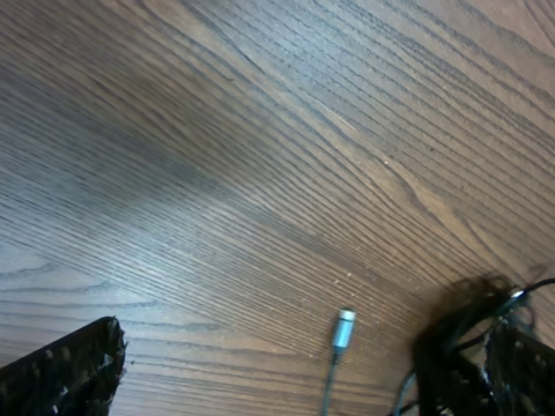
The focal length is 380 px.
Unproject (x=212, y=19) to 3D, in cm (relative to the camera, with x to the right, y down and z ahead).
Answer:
(-3.2, -9.4, 19.0)

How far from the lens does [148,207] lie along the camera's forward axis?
0.741 ft

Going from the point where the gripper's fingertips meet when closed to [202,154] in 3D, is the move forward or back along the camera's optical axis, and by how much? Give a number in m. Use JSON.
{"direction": "forward", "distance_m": 0.123}

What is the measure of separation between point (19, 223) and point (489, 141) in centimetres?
29.5

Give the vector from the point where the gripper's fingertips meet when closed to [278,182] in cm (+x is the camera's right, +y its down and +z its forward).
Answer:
(-0.7, -5.0, 13.9)

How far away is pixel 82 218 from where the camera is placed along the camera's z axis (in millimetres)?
222

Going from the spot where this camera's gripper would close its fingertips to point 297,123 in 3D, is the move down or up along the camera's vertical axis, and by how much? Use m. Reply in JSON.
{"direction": "up", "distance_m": 0.084}

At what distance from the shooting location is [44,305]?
240mm

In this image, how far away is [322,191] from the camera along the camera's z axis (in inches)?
9.53

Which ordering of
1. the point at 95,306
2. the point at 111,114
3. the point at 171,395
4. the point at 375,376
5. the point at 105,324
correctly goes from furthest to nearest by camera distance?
the point at 375,376 → the point at 171,395 → the point at 95,306 → the point at 111,114 → the point at 105,324

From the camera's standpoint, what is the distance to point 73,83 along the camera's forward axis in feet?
0.632

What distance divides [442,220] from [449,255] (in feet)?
0.118

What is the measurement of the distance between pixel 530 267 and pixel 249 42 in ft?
0.976

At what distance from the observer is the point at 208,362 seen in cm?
28.5

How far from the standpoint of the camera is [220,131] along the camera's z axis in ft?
0.704

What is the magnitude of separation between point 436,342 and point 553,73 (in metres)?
0.229

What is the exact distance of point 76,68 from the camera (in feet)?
0.623

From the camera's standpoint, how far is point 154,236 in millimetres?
234

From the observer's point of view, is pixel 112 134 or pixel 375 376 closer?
pixel 112 134

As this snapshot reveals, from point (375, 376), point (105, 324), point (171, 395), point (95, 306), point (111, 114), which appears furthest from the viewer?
point (375, 376)

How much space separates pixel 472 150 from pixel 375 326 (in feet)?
0.516

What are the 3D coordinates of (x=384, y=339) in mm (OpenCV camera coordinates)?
(91, 111, 311)

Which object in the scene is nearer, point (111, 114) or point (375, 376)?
point (111, 114)

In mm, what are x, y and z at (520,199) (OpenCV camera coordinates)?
(190, -7, 277)

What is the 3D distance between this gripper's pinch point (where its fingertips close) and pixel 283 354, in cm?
21.7

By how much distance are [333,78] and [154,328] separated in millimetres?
201
